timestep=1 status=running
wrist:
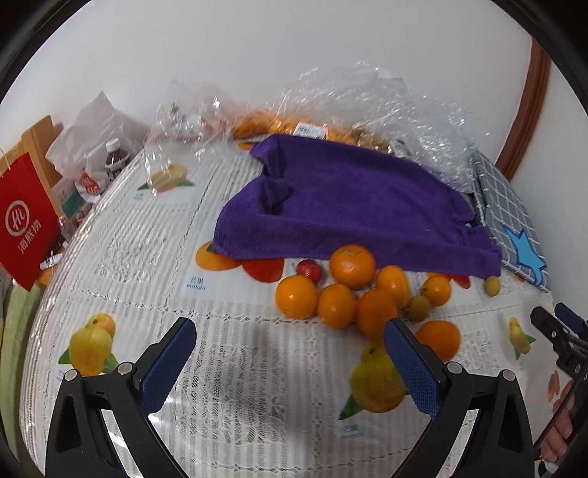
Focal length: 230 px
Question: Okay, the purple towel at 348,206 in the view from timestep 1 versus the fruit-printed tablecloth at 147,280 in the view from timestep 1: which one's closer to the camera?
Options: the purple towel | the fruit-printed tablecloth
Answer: the fruit-printed tablecloth

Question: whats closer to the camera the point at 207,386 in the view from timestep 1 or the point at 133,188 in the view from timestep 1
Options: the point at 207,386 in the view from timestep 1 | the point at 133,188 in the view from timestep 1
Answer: the point at 207,386 in the view from timestep 1

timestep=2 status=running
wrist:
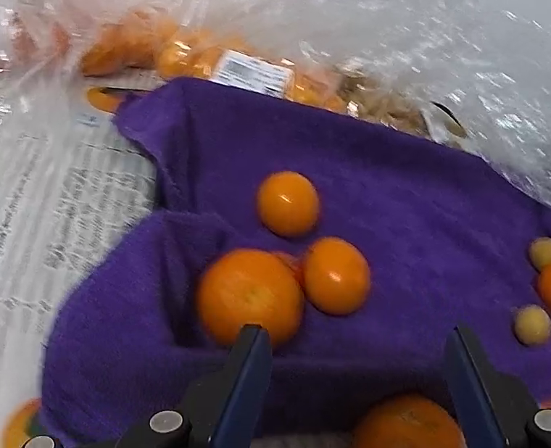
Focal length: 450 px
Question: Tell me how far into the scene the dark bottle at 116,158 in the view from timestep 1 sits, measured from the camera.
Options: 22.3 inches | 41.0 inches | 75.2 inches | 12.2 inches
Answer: 12.2 inches

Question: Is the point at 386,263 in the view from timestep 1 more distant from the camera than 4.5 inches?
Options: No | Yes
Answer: Yes

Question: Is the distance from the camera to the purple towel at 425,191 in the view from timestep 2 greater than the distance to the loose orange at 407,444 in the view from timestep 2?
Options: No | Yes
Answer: Yes

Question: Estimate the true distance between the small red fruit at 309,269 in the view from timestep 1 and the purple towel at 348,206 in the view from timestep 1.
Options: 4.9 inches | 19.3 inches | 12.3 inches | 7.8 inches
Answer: 4.9 inches

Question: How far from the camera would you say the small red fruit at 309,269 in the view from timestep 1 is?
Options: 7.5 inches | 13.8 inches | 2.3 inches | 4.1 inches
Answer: 7.5 inches

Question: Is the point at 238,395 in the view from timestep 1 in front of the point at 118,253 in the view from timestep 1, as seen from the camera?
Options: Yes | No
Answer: Yes

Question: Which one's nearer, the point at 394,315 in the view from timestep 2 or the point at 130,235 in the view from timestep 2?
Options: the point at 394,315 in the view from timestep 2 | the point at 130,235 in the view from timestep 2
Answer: the point at 130,235 in the view from timestep 2

